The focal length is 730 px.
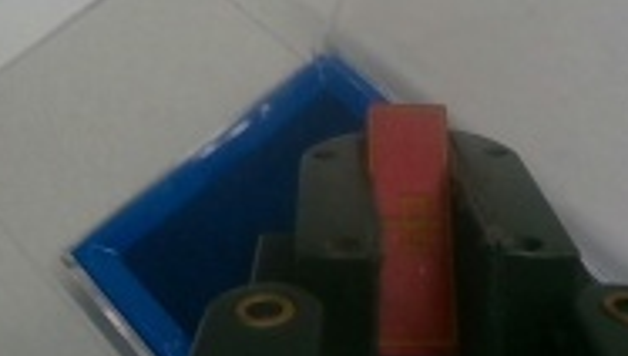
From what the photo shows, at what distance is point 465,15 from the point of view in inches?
8.50

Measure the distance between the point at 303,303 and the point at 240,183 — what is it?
0.105 meters

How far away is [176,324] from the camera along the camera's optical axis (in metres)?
0.163

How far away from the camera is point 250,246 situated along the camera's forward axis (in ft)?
0.558

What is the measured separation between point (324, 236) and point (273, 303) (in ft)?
0.037

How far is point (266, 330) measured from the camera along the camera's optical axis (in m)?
0.069

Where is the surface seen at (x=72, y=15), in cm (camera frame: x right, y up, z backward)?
(-7.3, 5.0, -22.3)

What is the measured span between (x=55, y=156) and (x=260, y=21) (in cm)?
7.0

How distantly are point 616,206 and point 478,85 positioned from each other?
0.163ft

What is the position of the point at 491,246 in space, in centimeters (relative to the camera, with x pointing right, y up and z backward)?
(1.9, -0.7, -7.7)

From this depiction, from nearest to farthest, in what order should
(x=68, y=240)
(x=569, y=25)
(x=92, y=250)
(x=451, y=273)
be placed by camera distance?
(x=451, y=273), (x=92, y=250), (x=68, y=240), (x=569, y=25)

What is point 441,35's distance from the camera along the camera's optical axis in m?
0.213

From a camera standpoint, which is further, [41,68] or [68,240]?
[41,68]

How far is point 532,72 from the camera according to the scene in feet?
0.674

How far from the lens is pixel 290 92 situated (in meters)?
0.186

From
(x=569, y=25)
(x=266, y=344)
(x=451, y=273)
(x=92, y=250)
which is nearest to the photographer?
(x=266, y=344)

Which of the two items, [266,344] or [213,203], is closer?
[266,344]

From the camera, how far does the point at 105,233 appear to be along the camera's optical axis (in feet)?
0.561

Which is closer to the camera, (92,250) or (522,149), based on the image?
(92,250)

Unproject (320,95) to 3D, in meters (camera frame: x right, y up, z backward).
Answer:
(0.002, 0.021, -0.187)

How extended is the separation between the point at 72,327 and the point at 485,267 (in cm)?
13.0

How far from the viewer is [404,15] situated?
8.54 inches

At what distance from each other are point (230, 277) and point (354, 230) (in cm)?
8.8
